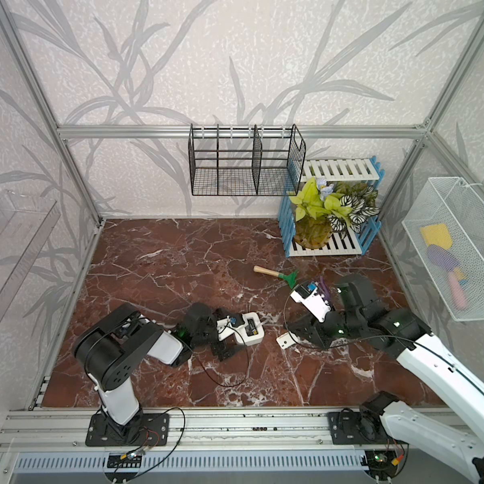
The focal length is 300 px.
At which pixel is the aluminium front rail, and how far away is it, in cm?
(189, 428), 76.6 cm
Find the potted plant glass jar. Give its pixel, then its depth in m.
(324, 210), 0.921 m
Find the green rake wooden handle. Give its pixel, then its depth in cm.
(291, 277), 104.2 cm
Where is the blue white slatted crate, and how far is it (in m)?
(355, 241), 1.129 m
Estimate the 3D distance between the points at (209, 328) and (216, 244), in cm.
40.7
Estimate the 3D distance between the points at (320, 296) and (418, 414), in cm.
29.3
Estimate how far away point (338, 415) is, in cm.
76.6
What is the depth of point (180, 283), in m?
1.035
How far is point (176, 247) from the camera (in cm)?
113.9
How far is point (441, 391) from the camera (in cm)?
46.7
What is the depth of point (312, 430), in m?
0.764
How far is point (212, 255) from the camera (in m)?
1.114
